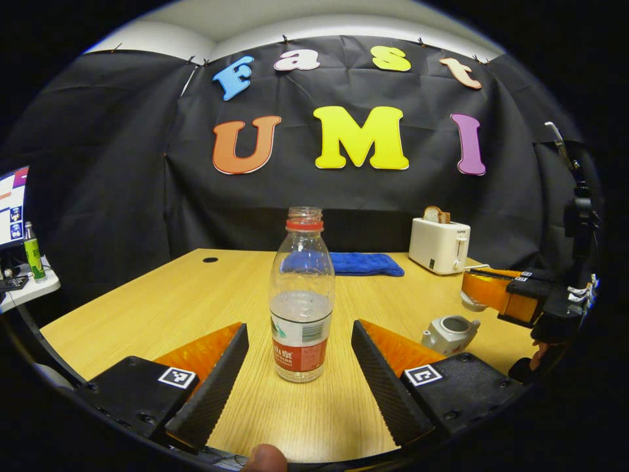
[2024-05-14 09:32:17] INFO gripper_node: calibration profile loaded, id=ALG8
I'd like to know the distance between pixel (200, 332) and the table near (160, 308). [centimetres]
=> Approximately 13.0 centimeters
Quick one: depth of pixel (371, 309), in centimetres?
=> Approximately 34.8 centimeters
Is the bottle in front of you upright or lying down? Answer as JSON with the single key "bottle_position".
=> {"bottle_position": "upright"}
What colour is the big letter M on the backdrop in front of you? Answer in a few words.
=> Bright yellow.
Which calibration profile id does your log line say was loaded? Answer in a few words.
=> ALG8
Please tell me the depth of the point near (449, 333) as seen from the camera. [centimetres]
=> Approximately 17.6 centimeters
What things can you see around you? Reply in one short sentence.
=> I can see a plastic bottle, a blue cloth, a white toaster, a grey cup-like object, another gripper, and colourful letters on a black backdrop.
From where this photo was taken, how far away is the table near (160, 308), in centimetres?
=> Approximately 29.9 centimeters
